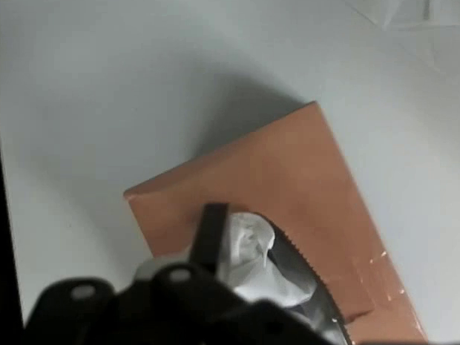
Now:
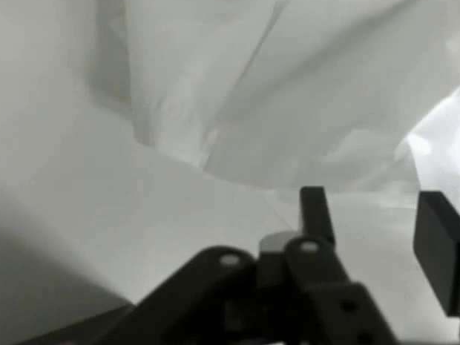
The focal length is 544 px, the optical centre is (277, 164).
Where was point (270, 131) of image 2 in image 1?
out of view
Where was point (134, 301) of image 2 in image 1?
[312, 108]
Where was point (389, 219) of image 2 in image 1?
out of view
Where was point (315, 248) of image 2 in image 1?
on the gripper
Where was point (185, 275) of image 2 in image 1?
on the gripper
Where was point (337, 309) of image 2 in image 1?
on the gripper
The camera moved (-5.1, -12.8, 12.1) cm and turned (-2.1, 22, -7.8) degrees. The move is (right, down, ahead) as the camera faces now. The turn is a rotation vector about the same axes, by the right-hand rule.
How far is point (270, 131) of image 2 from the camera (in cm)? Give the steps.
In image 1: out of view, so can't triangulate
Depth ≈ 26.8 cm
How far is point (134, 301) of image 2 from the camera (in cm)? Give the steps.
In image 1: (312, 108)
Lens distortion: small
Without the rotation = (312, 108) rotated by (2.1, -22, 7.8) degrees = (107, 75)
Disparity in y = 75 − 301 = -226 px
Pixels from centre = 75 − 164 = -89 px
Depth = (focal length × move down − pixels from centre × move ahead) ÷ disparity = (544 × (-12.8) − (-89) × 12.1) ÷ (-226) = (-6963.2 − (-1076.9)) ÷ (-226) = -5886.3 ÷ (-226) = 26.0 cm
